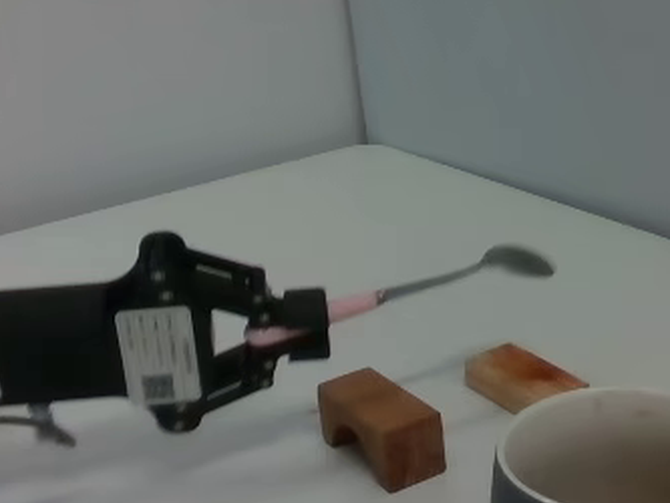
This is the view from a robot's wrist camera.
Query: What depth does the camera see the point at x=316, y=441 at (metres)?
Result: That's 0.572 m.
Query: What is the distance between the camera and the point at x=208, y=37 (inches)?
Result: Approximately 39.2 in.
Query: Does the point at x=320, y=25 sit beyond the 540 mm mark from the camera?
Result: yep
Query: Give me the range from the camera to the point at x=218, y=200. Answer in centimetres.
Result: It's about 95.6 cm away.
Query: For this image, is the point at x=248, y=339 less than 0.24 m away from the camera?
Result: nope
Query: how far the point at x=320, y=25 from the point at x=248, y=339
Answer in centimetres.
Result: About 57.5 cm.
